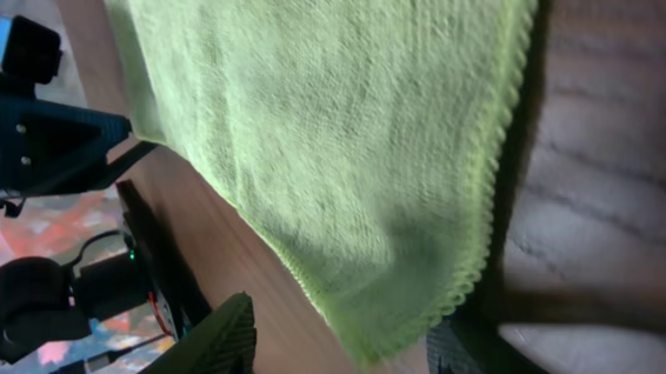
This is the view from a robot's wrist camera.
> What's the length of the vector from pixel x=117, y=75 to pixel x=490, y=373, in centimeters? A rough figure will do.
~43 centimeters
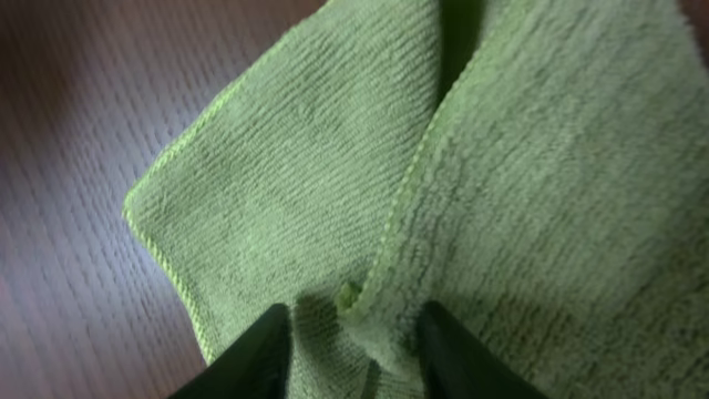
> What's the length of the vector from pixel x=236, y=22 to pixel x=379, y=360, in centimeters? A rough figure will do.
~11 centimeters
